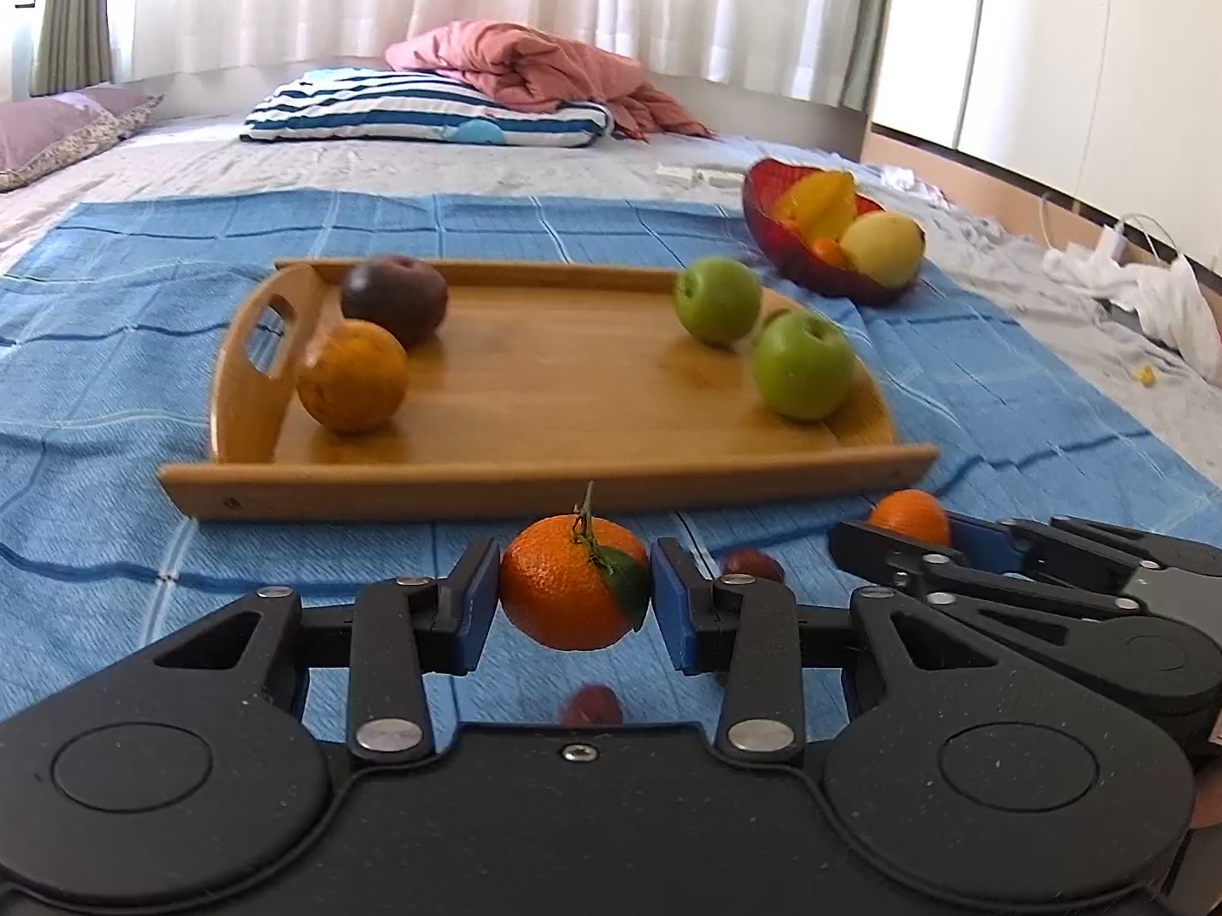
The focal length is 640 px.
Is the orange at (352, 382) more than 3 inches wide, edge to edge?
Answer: Nope.
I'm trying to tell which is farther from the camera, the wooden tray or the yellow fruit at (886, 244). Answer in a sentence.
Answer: The yellow fruit lies farther out.
